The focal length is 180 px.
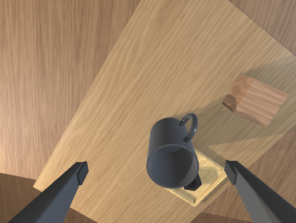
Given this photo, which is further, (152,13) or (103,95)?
(103,95)

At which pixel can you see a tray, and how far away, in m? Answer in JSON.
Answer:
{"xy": [208, 179], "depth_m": 0.393}

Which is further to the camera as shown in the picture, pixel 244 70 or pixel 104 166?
pixel 104 166

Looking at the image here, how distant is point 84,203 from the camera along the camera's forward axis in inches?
17.41

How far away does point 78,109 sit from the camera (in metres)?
0.364

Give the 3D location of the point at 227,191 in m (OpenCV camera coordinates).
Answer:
(0.179, 0.178, 0.404)

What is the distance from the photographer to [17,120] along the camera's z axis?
1.251ft

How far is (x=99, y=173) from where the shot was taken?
410 millimetres

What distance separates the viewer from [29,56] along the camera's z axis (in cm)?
33.6

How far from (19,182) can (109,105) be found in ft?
5.984

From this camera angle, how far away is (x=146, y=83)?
338 mm

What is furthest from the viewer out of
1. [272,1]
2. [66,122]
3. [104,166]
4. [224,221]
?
[224,221]

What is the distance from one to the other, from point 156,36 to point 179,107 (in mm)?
135

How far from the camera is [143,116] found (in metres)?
0.359

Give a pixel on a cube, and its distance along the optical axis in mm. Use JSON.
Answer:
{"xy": [254, 100], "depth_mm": 276}

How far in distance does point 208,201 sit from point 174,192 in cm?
8.8

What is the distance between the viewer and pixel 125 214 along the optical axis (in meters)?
0.445

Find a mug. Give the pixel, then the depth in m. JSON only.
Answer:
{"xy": [173, 158], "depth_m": 0.352}

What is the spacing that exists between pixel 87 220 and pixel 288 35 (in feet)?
6.652

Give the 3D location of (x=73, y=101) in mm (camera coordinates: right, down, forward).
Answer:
(-150, -20, 360)
